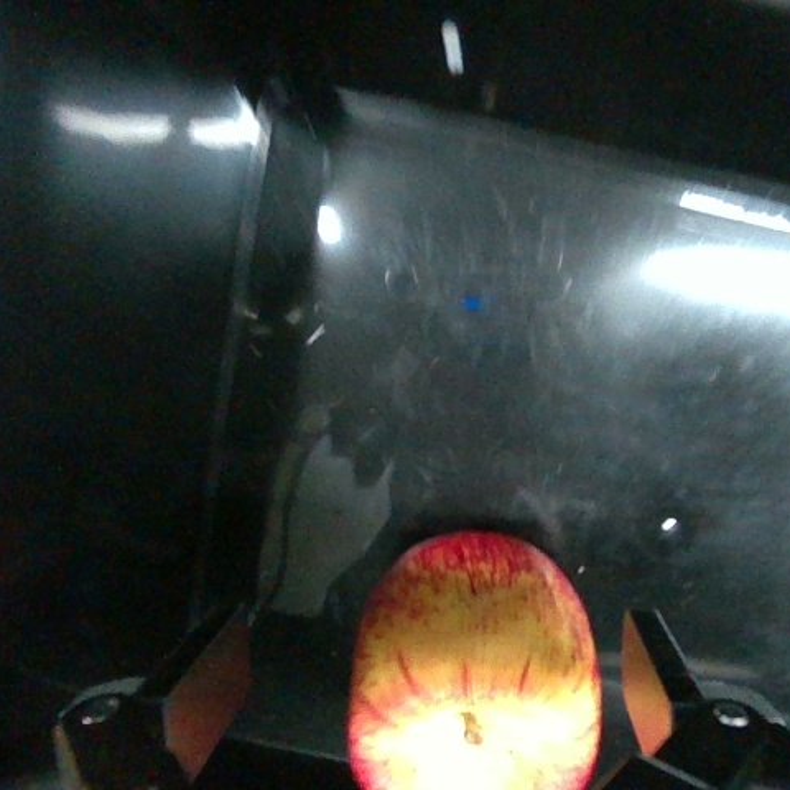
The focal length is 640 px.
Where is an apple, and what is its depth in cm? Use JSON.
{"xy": [476, 690], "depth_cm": 14.5}
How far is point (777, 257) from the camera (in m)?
0.183
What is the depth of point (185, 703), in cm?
11.8
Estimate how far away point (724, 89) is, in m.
0.129
